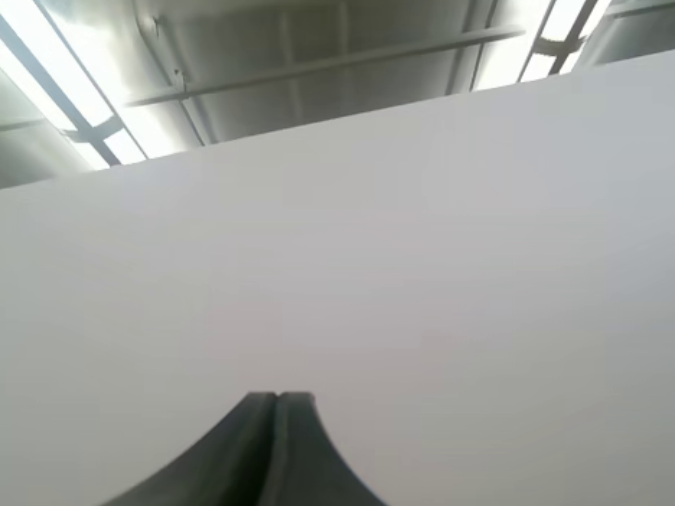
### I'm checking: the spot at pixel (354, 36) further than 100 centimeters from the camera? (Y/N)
Y

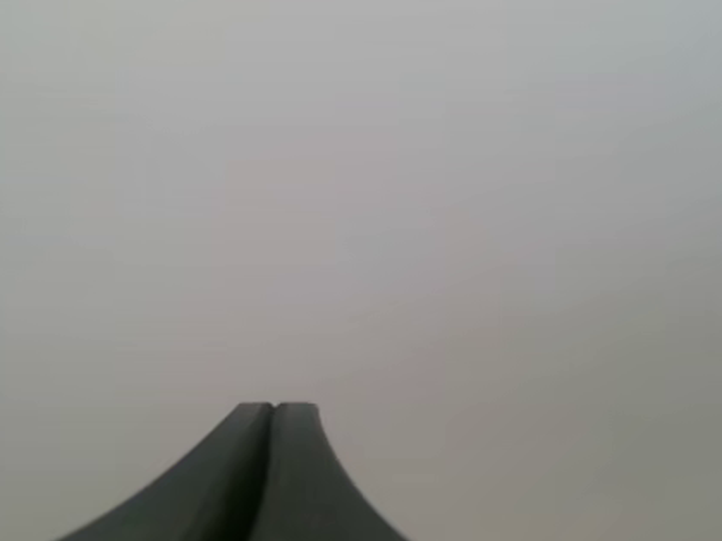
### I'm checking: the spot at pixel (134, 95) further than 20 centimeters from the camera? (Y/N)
Y

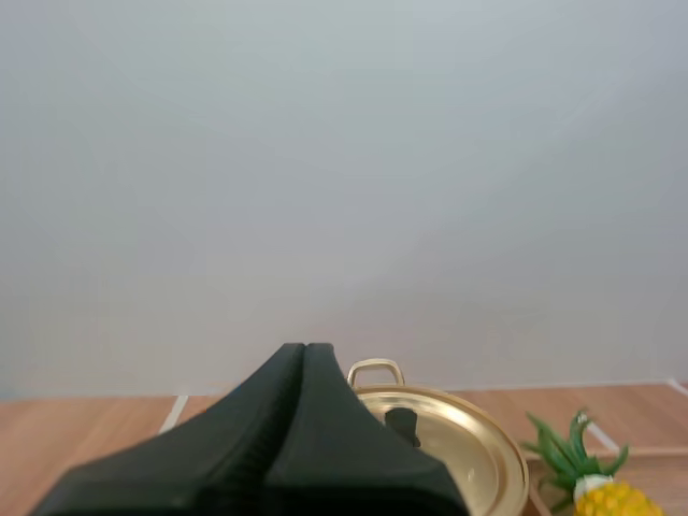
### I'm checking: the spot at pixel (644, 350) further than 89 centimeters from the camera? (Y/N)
N

